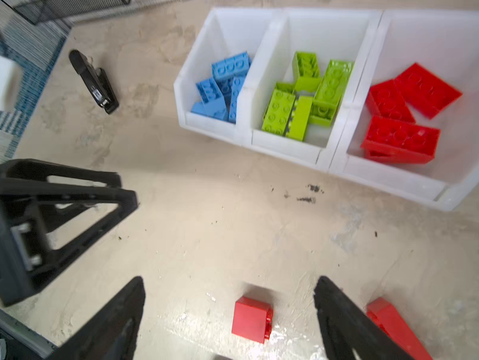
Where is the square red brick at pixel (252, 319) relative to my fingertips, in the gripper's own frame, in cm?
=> You'd move 2.8 centimeters right, 15.4 centimeters down and 7.7 centimeters forward.
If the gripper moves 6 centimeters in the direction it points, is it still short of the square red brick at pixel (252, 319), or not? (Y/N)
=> Y.
